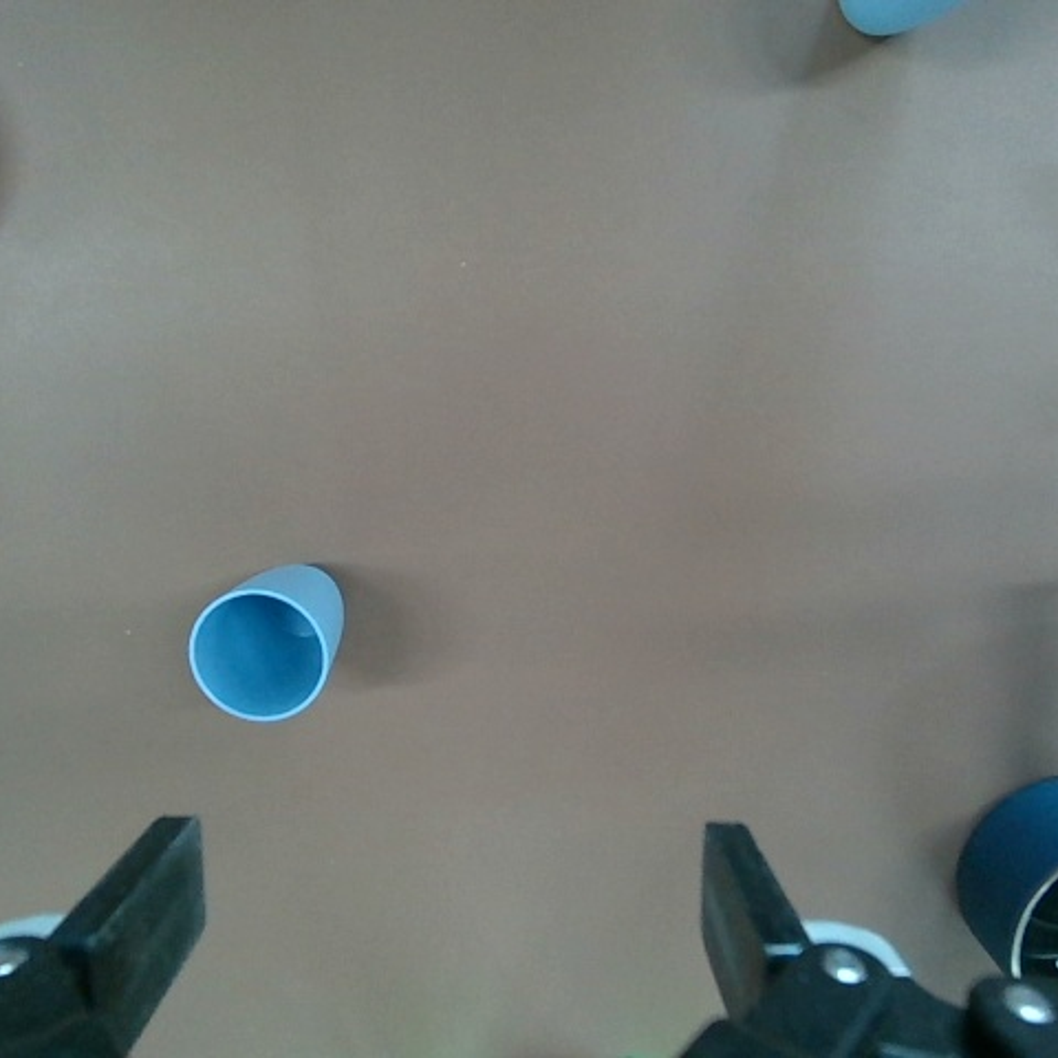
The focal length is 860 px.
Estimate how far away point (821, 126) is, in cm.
51.5
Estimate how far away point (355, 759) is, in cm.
59.9
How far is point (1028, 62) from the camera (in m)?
0.508
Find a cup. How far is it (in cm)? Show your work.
Position in the image: (263, 644)
Opposite edges: (200, 682), (342, 611)
Size in pixels = √((342 - 200)² + (682 - 611)²) = 159 px
Actual size ≈ 9.1 cm
Depth = focal length · actual size / size in pixels = 860 · 9.1 / 159 = 49.2 cm
